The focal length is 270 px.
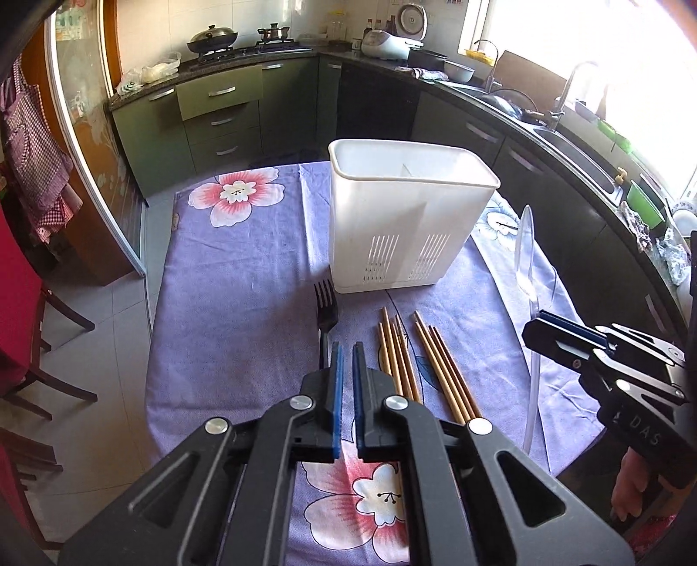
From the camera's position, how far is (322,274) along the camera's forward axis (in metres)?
0.314

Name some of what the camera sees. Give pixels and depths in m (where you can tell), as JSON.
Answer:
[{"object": "purple flowered cloth", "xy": [234, 277], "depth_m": 0.302}, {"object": "white divided utensil holder", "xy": [404, 226], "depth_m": 0.218}, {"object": "sink", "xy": [567, 143]}, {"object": "black fork", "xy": [325, 313], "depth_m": 0.282}]

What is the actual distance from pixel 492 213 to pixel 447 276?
0.204m

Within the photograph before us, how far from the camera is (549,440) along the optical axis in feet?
0.684

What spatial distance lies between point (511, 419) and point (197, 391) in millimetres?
333

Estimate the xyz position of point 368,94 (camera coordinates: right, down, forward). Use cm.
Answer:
(10.7, -91.4, 104.7)

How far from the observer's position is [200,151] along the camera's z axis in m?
1.325

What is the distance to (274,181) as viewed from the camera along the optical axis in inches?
16.32

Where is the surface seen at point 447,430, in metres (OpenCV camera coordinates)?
(0.032, 0.046, 0.071)

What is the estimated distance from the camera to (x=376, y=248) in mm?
240

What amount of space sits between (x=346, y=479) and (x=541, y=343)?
192 millimetres

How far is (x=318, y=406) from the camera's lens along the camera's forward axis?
81mm

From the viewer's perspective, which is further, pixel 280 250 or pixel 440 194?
pixel 280 250

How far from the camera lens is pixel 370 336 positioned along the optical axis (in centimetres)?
27.6

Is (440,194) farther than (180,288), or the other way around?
(180,288)

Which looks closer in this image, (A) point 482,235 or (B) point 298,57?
(A) point 482,235

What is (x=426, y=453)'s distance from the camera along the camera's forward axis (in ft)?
0.187

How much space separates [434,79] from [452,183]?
102.0 cm
